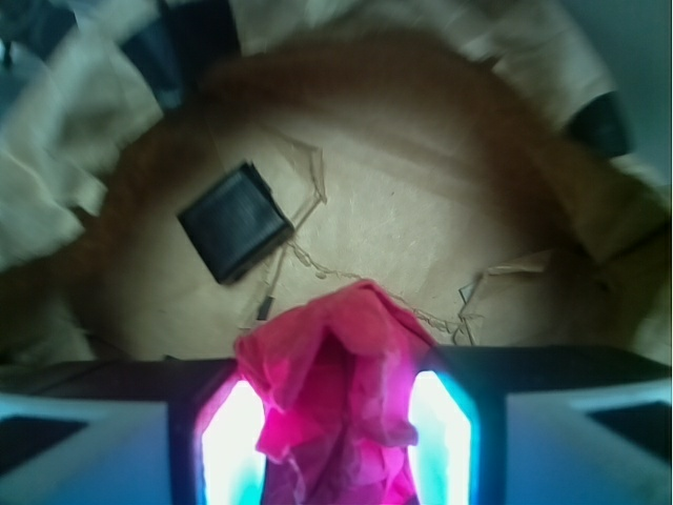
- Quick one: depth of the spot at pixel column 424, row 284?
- 201 millimetres
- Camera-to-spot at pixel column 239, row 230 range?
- 190 millimetres
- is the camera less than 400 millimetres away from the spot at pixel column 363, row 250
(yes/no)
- Yes
